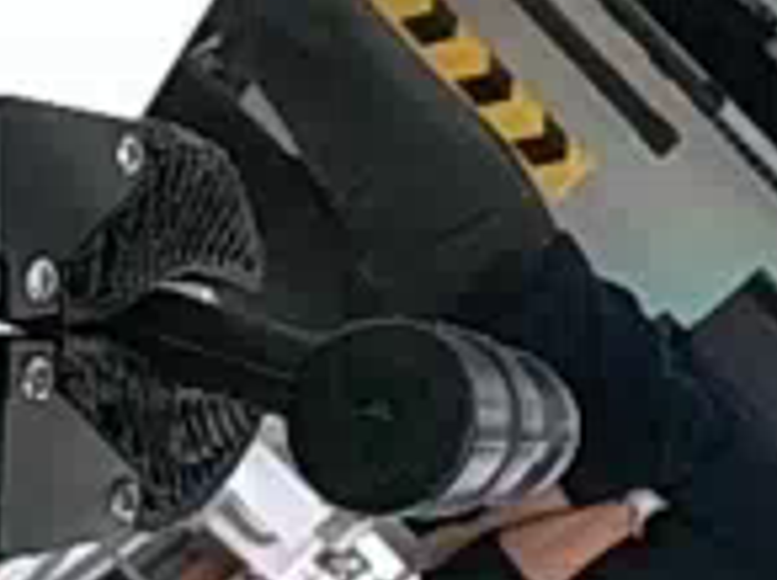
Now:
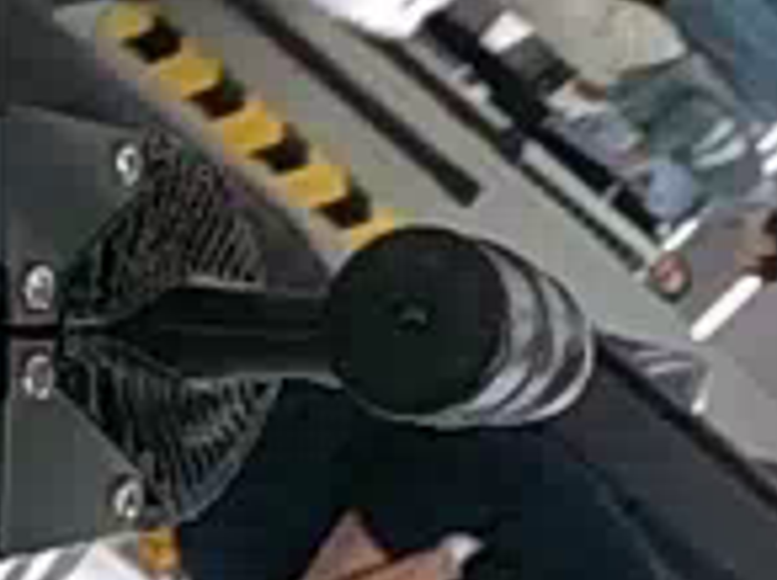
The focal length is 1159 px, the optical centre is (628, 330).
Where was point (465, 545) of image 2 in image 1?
[650, 501]
